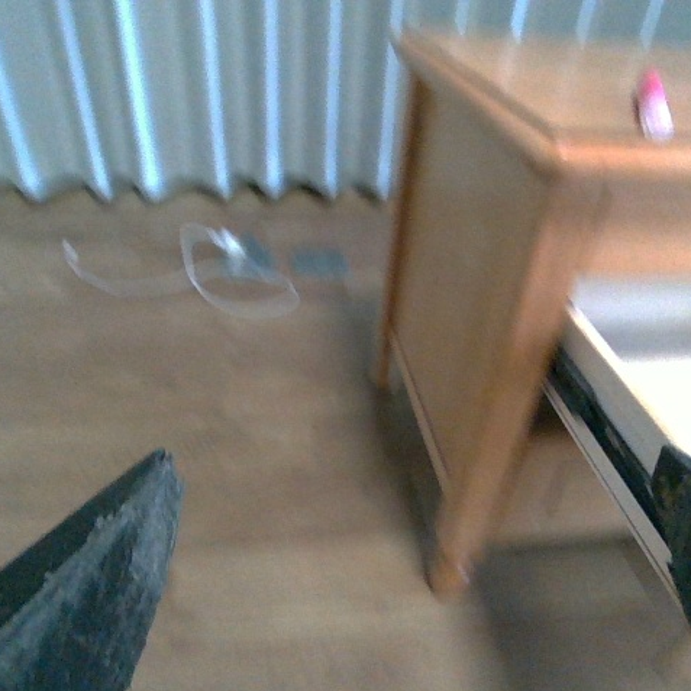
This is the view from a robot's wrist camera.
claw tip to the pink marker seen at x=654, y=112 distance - 0.34 metres
